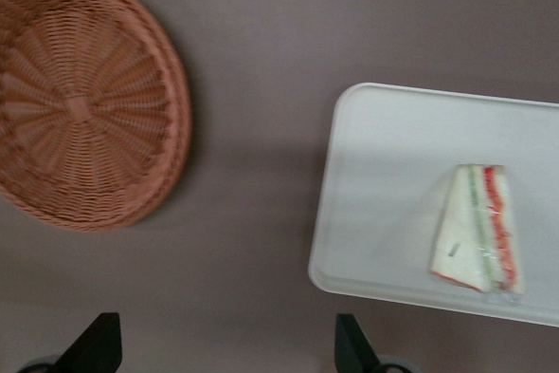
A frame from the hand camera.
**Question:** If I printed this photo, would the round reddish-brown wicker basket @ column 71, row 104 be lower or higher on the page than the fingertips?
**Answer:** Higher

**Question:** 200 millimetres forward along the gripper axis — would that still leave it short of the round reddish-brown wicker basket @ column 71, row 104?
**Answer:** Yes

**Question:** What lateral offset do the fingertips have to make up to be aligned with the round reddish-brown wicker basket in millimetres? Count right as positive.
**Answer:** -213

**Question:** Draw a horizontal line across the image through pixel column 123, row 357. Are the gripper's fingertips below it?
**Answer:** No

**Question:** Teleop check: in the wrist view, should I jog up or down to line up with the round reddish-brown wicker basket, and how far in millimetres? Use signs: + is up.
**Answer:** +120

